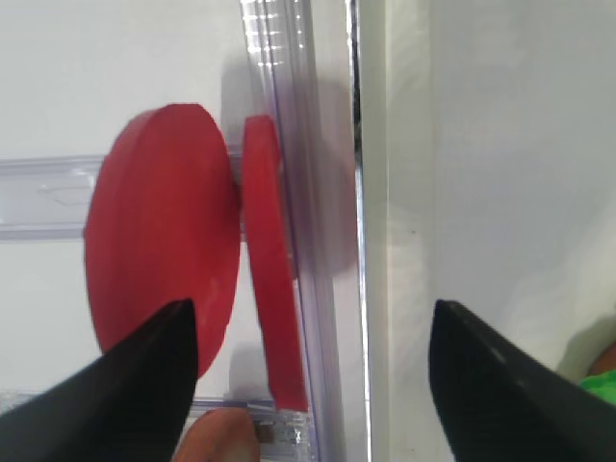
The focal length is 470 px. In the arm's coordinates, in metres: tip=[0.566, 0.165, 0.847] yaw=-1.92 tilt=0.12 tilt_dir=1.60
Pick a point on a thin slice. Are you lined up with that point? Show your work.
Thin slice: pixel (269, 288)
Going straight down, the gripper lands at: (313, 318)
Offset right in the image ≈ -0.008 m
Offset up in the image ≈ 0.017 m
Image right, in the arm's axes = (cos(yaw), sin(yaw)) = (cos(-1.92), sin(-1.92)) = (-0.342, -0.940)
Image up, in the arm's axes = (-sin(yaw), cos(yaw)) = (0.940, -0.342)
Move = offset right * image right + offset up * image up = -0.008 * (-0.342, -0.940) + 0.017 * (0.940, -0.342) = (0.019, 0.002) m
Target = tip + move = (0.566, 0.165) + (0.019, 0.002) = (0.585, 0.167) m
Distance to move = sqrt(0.019^2 + 0.002^2) = 0.019 m
Lined up (within 0.02 m)? 0.019 < 0.02, so yes
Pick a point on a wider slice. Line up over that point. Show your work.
Wider slice: pixel (159, 241)
Going straight down, the gripper lands at: (313, 318)
Offset right in the image ≈ -0.036 m
Offset up in the image ≈ 0.023 m
Image right, in the arm's axes = (cos(yaw), sin(yaw)) = (cos(-1.92), sin(-1.92)) = (-0.342, -0.940)
Image up, in the arm's axes = (-sin(yaw), cos(yaw)) = (0.940, -0.342)
Move = offset right * image right + offset up * image up = -0.036 * (-0.342, -0.940) + 0.023 * (0.940, -0.342) = (0.034, 0.026) m
Target = tip + move = (0.566, 0.165) + (0.034, 0.026) = (0.600, 0.191) m
Distance to move = sqrt(0.034^2 + 0.026^2) = 0.043 m
Already lined up (within 0.02 m)? 0.043 >= 0.02, so no
